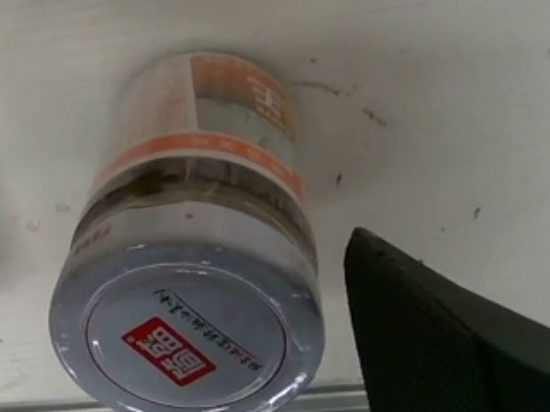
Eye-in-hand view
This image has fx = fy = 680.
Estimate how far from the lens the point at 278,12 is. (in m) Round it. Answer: 0.20 m.
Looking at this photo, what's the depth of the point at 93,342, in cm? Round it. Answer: It's about 15 cm away.
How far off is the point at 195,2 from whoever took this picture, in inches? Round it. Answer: Its depth is about 8 in.
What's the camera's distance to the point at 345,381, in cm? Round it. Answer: Somewhere near 30 cm.
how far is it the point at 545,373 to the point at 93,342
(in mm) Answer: Approximately 98 mm.
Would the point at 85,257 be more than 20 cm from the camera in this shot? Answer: no
